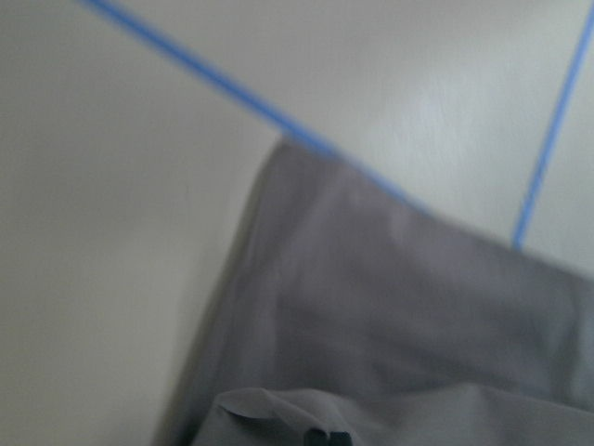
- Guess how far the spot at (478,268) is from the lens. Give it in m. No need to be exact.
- 0.33 m
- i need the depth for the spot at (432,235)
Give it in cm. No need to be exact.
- 32 cm
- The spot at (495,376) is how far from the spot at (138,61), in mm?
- 331 mm
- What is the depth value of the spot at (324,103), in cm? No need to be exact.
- 30 cm
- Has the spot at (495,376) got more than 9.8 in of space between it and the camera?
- Yes
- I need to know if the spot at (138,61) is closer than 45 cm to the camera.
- Yes
